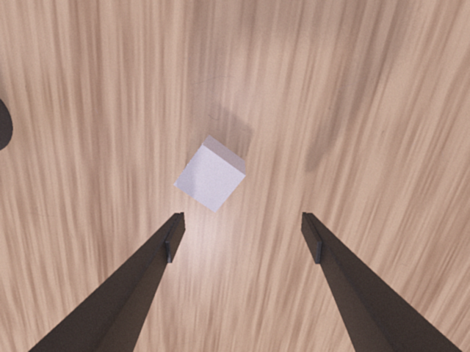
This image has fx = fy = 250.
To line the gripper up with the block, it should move 17 millimetres to the left and 26 millimetres up.
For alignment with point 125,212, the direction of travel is left.
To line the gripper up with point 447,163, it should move 130 millimetres to the right and 26 millimetres up.
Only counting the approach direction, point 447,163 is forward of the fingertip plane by 32 millimetres.
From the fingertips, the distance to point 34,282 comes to 185 millimetres.
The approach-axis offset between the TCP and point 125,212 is 32 millimetres.
